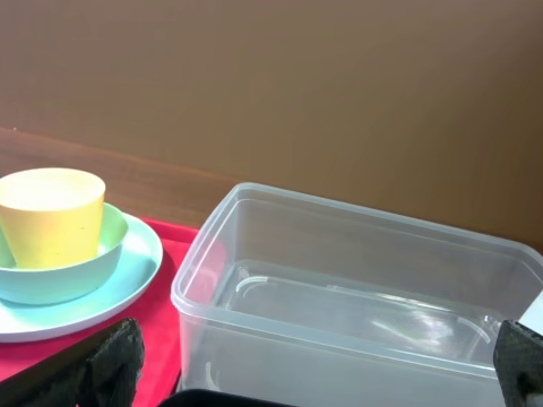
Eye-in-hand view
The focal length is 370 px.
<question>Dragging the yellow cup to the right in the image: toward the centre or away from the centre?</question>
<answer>toward the centre</answer>
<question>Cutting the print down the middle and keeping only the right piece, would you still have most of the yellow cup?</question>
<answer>no</answer>
